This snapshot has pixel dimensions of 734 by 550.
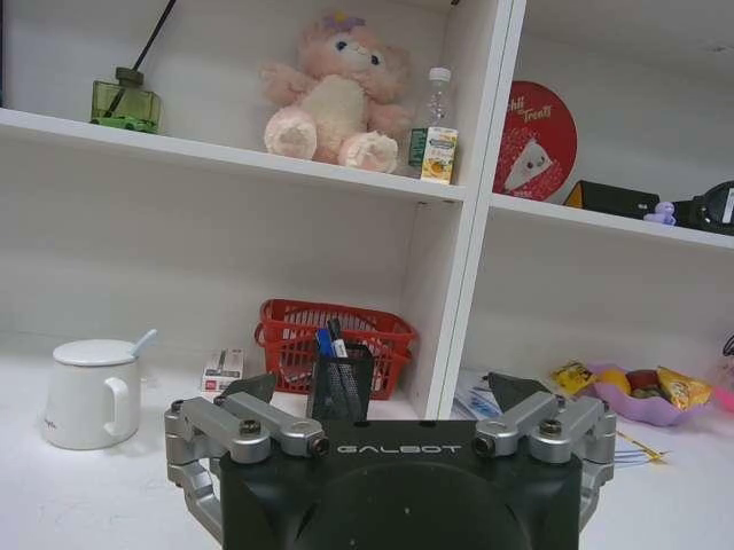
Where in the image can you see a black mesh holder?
(342, 386)

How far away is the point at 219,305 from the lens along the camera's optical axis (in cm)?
81.8

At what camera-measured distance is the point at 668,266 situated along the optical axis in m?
0.951

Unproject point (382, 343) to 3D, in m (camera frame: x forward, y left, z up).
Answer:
(0.702, -0.033, -0.100)

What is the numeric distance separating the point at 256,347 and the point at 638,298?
0.801 meters

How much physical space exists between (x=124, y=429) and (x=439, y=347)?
0.405 metres

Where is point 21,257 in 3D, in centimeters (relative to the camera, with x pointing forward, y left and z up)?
(75.7, 57.9, 3.8)

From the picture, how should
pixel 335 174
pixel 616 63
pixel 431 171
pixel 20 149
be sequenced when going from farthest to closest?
pixel 616 63 → pixel 20 149 → pixel 431 171 → pixel 335 174

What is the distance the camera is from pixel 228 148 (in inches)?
21.91

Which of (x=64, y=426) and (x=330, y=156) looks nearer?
(x=64, y=426)

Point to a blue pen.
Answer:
(326, 340)

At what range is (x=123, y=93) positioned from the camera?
70.7 centimetres

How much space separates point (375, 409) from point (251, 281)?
326 mm

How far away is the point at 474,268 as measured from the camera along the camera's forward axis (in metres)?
0.632

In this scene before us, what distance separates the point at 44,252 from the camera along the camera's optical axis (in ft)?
2.496

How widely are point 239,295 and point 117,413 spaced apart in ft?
1.269

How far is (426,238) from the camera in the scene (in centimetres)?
76.9

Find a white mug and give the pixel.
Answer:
(92, 391)

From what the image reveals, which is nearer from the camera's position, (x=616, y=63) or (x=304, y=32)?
(x=304, y=32)

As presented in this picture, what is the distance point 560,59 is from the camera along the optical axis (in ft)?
2.772
